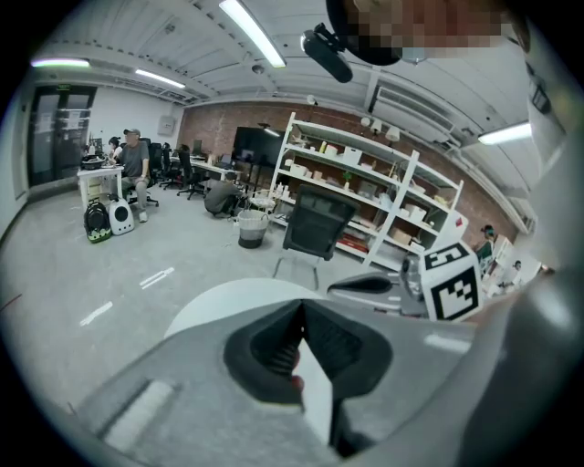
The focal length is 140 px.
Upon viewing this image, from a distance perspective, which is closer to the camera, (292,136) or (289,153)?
(292,136)

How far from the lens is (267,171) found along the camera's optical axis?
8.742 ft

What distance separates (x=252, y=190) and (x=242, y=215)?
1.291 meters

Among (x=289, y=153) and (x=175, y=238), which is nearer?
(x=175, y=238)

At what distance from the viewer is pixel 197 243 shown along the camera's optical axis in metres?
1.360

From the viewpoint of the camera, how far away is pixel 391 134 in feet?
4.754

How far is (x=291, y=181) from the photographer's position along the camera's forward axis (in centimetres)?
245.3

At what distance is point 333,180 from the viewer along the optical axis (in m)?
2.096

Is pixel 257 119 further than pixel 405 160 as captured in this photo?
Yes

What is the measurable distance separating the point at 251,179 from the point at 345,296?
301.9cm

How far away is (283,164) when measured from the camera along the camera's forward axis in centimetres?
215.4

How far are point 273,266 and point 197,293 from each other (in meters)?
0.786

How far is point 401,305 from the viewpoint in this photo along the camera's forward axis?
12.3 cm

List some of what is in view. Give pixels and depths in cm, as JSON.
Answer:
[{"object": "office chair", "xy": [314, 229], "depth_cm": 111.1}, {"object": "bin", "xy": [250, 229], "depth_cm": 152.0}]

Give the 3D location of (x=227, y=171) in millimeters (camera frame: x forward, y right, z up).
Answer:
(2309, -1294, 1147)

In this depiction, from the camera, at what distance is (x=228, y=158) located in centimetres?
248.7

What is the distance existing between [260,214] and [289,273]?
0.889m

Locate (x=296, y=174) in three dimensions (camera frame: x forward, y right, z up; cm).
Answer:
(201.0, -0.5, 87.5)
